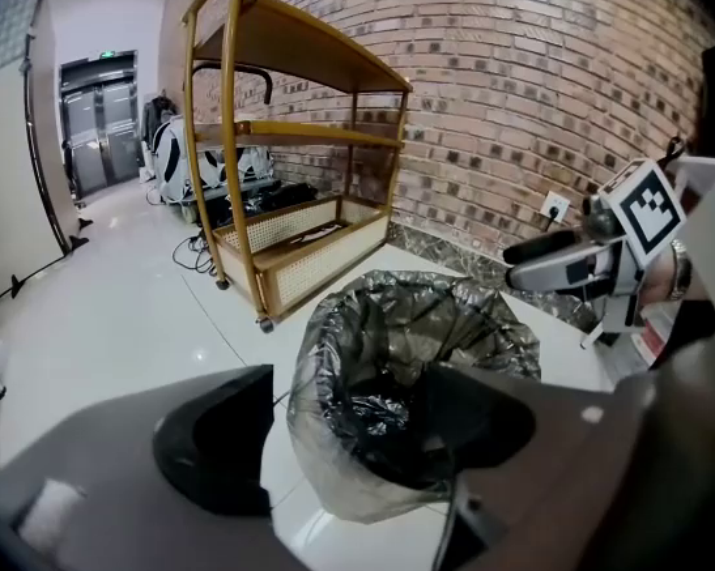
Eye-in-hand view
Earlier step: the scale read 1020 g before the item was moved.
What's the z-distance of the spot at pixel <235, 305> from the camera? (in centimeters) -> About 52.9 cm
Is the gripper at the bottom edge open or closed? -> It is open.
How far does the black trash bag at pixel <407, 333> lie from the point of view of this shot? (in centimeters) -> About 29.2 cm
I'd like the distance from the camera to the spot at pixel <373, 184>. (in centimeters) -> About 85.0 cm
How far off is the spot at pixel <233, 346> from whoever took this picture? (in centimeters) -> About 42.8 cm
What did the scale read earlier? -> The scale read 1020 g.
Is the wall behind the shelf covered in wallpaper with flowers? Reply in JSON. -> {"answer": "no"}
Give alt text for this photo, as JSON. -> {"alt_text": "Wrist camera view of a lined trash bin on a white tiled floor, with a wheeled shelf cart beside a brick wall."}
